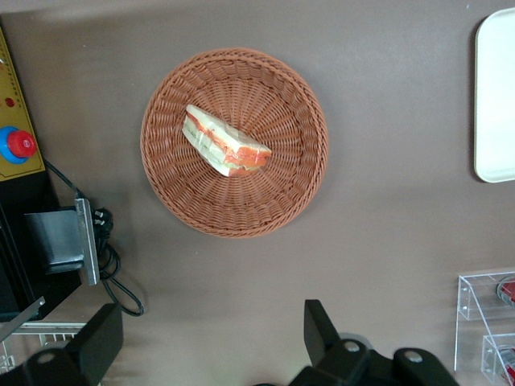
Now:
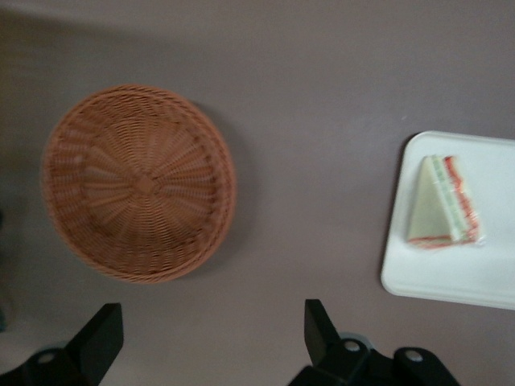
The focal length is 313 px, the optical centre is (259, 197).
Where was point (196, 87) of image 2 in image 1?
[257, 39]
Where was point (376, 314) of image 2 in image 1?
[476, 206]
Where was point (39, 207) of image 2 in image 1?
[141, 197]
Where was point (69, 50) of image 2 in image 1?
[129, 41]
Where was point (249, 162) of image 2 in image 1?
[325, 98]
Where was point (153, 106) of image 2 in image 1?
[225, 69]
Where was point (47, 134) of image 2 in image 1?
[130, 128]
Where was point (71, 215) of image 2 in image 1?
[177, 193]
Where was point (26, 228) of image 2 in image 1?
[136, 220]
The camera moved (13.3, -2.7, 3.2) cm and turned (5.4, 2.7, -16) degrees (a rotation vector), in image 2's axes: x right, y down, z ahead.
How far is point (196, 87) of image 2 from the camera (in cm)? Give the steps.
Same point in image 1: (257, 39)
Lens distortion: small
Without the rotation = (257, 39) rotated by (-5.4, -2.7, 16) degrees = (281, 78)
Parallax in x = 281 − 196 = 85 px
Pixels from centre = 281 − 259 = 22 px
Depth = (focal length × move right − pixels from centre × move ahead) ÷ parallax = (313 × 13.3 − 22 × 3.2) ÷ 85 = (4162.9 − 70.4) ÷ 85 = 4092.5 ÷ 85 = 48.1 cm
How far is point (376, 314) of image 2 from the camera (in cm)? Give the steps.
Same point in image 1: (476, 206)
Lens distortion: small
Without the rotation = (476, 206) rotated by (-5.4, -2.7, 16) degrees = (444, 291)
Parallax in x = 444 − 376 = 68 px
Pixels from centre = 444 − 259 = 185 px
Depth = (focal length × move right − pixels from centre × move ahead) ÷ parallax = (313 × 13.3 − 185 × 3.2) ÷ 68 = (4162.9 − 592) ÷ 68 = 3570.9 ÷ 68 = 52.5 cm
